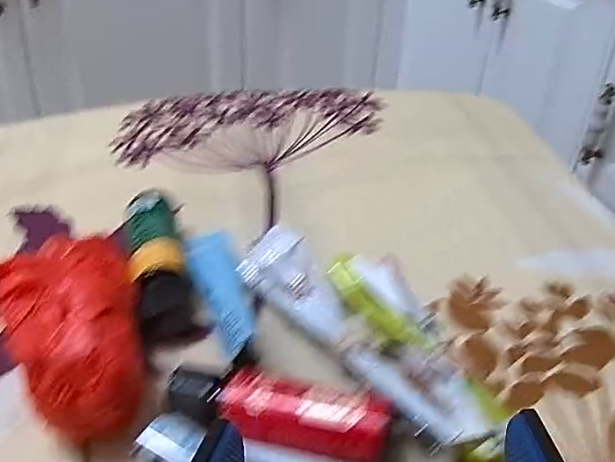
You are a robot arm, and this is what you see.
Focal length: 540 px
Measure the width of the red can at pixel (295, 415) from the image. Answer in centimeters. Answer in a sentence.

Measured across, the red can at pixel (295, 415) comes to 2.0 cm.

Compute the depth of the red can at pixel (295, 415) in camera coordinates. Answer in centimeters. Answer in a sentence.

The camera sees the red can at pixel (295, 415) at a depth of 15.0 cm.

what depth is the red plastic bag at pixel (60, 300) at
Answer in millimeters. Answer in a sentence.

The red plastic bag at pixel (60, 300) is at a depth of 143 mm.

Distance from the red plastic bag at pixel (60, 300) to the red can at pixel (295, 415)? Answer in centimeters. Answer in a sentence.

Measured in 3D, the distance from the red can at pixel (295, 415) to the red plastic bag at pixel (60, 300) is 7.9 cm.

